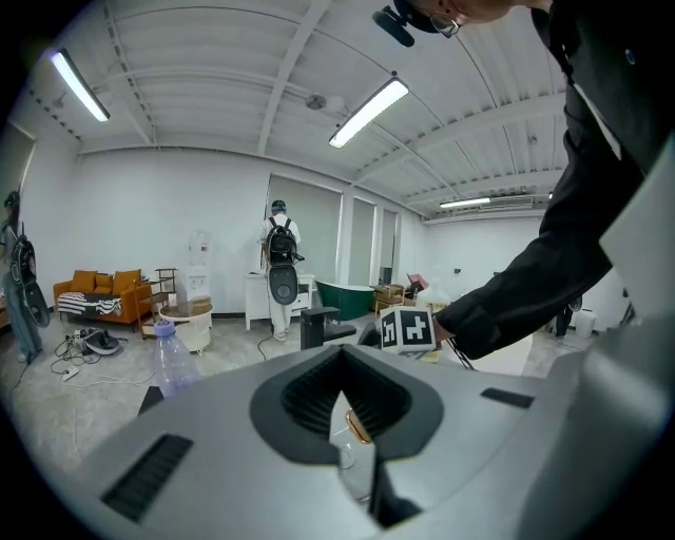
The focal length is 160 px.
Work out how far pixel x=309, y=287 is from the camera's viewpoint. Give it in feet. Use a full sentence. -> Relative to the camera, pixel x=309, y=287 sits at a depth of 7.8 ft.
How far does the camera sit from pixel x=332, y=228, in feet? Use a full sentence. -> In this image, the depth of pixel x=332, y=228 is roughly 10.3 ft.
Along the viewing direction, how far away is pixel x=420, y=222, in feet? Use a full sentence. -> Pixel x=420, y=222 has a depth from the camera of 14.5 ft.
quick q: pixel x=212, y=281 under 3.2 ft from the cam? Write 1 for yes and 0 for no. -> 0
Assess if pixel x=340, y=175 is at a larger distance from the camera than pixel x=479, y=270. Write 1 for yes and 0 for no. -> 0
